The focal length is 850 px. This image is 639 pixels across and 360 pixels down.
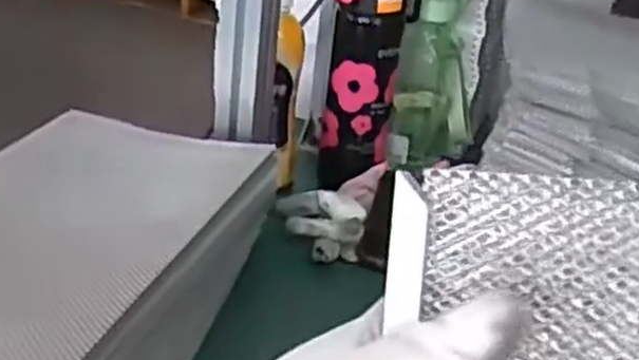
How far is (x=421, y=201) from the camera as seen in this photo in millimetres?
258

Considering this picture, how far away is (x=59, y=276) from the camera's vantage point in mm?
657

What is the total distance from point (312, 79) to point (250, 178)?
1.155 feet

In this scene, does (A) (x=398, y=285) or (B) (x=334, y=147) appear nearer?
(A) (x=398, y=285)

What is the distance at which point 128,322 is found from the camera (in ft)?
1.753

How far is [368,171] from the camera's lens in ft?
3.005

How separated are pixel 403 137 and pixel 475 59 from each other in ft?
0.420

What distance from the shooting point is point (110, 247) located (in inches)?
26.65

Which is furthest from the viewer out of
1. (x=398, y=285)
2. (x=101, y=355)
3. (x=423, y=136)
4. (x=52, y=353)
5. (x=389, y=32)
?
(x=423, y=136)

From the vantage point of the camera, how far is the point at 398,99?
3.182 feet

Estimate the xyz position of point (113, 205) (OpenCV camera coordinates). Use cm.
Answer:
(-16.4, 2.0, 68.7)

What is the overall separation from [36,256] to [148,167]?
0.112 m

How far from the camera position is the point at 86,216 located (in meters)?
0.677

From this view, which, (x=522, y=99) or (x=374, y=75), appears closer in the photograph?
(x=522, y=99)

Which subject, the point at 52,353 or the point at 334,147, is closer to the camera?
the point at 52,353

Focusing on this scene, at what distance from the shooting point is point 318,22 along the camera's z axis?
98.5 centimetres

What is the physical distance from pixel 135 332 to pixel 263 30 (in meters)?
0.312

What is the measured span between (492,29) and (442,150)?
153 millimetres

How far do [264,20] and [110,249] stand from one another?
0.236 meters

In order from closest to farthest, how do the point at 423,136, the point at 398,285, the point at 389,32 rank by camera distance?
the point at 398,285, the point at 389,32, the point at 423,136

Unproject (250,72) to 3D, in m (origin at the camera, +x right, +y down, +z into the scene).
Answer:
(-0.062, -0.097, 0.765)

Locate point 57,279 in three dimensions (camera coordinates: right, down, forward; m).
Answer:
(-0.199, 0.075, 0.656)

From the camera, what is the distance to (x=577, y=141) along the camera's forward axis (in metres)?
0.694
